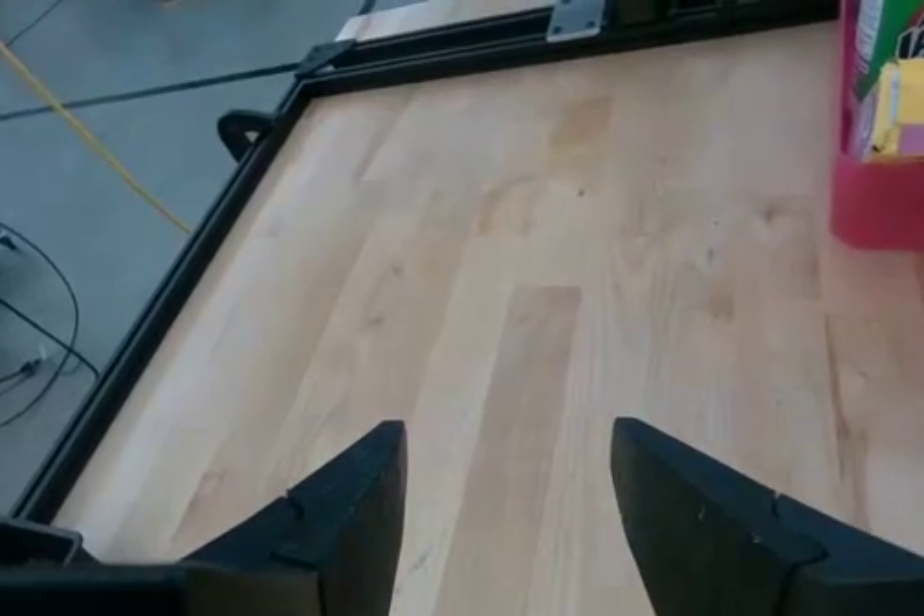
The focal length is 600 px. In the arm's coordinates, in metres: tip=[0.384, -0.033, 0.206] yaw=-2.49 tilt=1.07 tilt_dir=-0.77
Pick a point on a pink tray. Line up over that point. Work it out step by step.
Pink tray: at (913, 202)
Where the gripper would land: below the image
Offset right in the image ≈ 0.201 m
Offset up in the image ≈ 0.198 m
Image right, in the arm's axes = (cos(yaw), sin(yaw)) = (cos(-2.49), sin(-2.49)) = (-0.795, -0.606)
Image up, in the arm's axes = (-sin(yaw), cos(yaw)) = (0.606, -0.795)
Move = offset right * image right + offset up * image up = 0.201 * (-0.795, -0.606) + 0.198 * (0.606, -0.795) = (-0.040, -0.279) m
New position = tip + move = (0.384, -0.033) + (-0.040, -0.279) = (0.344, -0.312) m
Length of the move = sqrt((-0.040)^2 + (-0.279)^2) = 0.282 m
Already lined up (within 0.02 m)? 0.282 >= 0.02, so no
